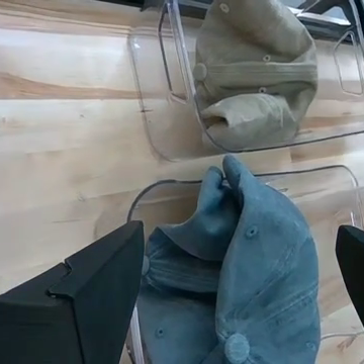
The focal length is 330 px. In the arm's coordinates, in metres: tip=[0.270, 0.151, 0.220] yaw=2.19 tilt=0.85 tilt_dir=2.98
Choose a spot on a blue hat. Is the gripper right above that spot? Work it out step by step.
Blue hat: pixel (252, 273)
Where the gripper would land: (76, 251)
Gap right in the picture ≈ 0.075 m
Gap up in the picture ≈ -0.015 m
Picture right, in the arm's axes = (cos(yaw), sin(yaw)) = (cos(2.19), sin(2.19)) = (-0.580, 0.814)
Picture up, in the arm's axes = (-sin(yaw), cos(yaw)) = (-0.814, -0.580)
Move = gap right × picture right + gap up × picture up = 0.075 × (-0.580, 0.814) + (-0.015) × (-0.814, -0.580) = (-0.031, 0.070) m
Goal = tip + move = (0.270, 0.151) + (-0.031, 0.070) = (0.239, 0.221) m
Length of the move = √((-0.031)² + 0.070²) = 0.077 m
Lined up (within 0.02 m)? 0.077 ≥ 0.02, so no
